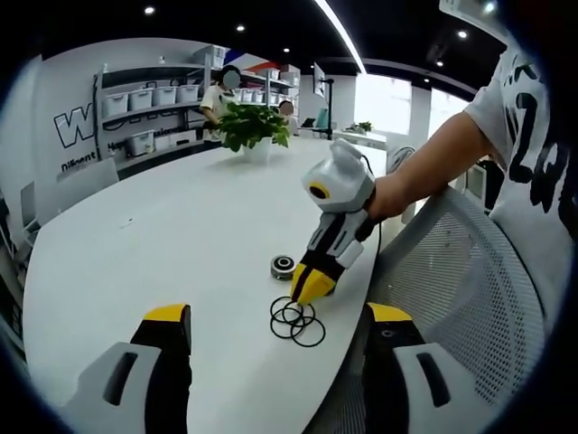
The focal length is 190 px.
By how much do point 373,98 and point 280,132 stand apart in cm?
510.1

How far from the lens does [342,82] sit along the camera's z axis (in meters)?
4.326

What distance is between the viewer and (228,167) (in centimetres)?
82.8

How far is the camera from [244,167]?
824 millimetres

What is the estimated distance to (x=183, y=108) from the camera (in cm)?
205.6

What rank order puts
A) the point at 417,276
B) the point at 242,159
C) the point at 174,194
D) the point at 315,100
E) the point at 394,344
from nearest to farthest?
the point at 394,344, the point at 417,276, the point at 174,194, the point at 242,159, the point at 315,100

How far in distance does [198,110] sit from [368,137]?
9.568 feet

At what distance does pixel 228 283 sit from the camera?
27.8 cm

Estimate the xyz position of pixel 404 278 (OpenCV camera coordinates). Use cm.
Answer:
(18.6, 9.1, 24.9)

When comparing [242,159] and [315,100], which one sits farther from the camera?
[315,100]

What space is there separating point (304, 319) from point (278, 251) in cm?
14.6

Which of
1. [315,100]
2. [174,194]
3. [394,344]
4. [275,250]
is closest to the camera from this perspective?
[394,344]

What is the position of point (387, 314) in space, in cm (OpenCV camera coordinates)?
(5.8, 5.4, 8.9)

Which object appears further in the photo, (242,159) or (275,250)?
(242,159)

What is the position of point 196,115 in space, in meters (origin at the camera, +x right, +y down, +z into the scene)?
(-1.414, -1.658, 2.470)

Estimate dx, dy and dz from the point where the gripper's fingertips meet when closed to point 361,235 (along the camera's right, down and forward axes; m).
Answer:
(0.087, -0.040, 0.100)

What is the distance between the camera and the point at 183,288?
0.258 m

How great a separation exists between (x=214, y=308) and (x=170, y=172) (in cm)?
84.0

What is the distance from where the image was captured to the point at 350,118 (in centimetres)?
466.3

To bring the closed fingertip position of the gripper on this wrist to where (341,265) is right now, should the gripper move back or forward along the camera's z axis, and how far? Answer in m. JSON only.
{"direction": "forward", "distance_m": 0.093}

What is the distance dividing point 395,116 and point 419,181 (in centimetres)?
552.7

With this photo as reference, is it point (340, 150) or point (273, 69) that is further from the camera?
point (273, 69)

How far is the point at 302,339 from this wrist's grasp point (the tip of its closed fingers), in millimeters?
128

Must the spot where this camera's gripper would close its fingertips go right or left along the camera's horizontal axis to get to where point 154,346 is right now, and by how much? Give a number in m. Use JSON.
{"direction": "left", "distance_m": 0.060}

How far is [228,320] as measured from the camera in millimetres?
222

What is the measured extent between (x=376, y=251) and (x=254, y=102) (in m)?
3.502

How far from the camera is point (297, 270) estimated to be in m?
0.247
